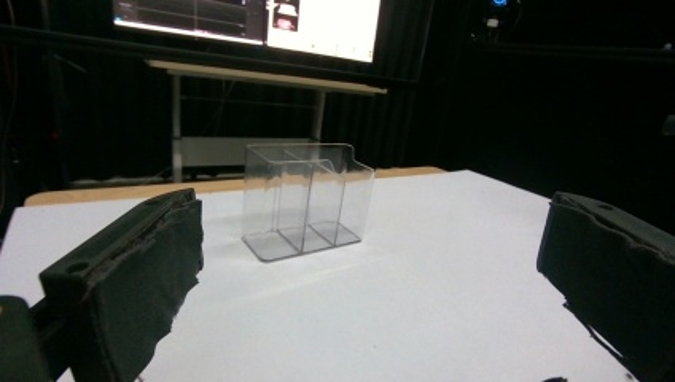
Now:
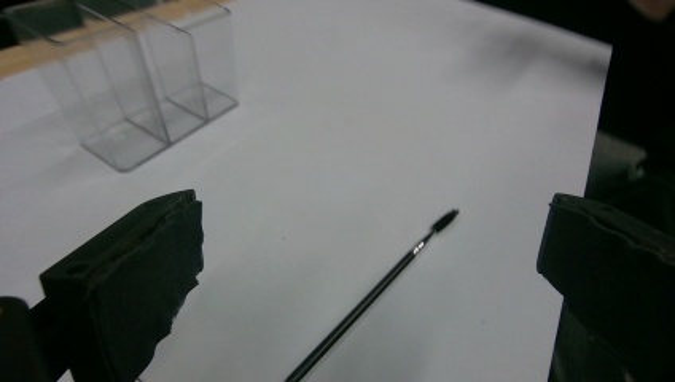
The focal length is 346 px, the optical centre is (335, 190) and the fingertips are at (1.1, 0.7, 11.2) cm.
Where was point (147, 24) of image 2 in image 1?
[320, 175]
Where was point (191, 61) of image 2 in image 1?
[337, 207]
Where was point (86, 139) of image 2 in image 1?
[247, 235]
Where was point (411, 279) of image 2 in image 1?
out of view
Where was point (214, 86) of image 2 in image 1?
[345, 226]
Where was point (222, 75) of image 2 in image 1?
[354, 220]
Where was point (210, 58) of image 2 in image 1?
[351, 204]
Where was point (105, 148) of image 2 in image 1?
[256, 244]
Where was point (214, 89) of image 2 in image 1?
[345, 228]
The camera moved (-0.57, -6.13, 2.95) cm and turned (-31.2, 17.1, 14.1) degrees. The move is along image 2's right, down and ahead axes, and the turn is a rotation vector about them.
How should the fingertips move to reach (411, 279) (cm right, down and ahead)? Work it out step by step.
Same point in image 1: out of view, so can't triangulate
Estimated depth: about 22.4 cm
Right of the camera = (x - centre x) * depth / focal length = (411 - 335) * 22.4 / 346 = 4.9 cm
Down from the camera = (y - centre y) * depth / focal length = (279 - 190) * 22.4 / 346 = 5.8 cm
From the fingertips = (right, down, depth) - fingertips = (4.9, 5.8, 22.4) - (1.1, 0.7, 11.2) = (3.8, 5.1, 11.2) cm
Between the fingers? no
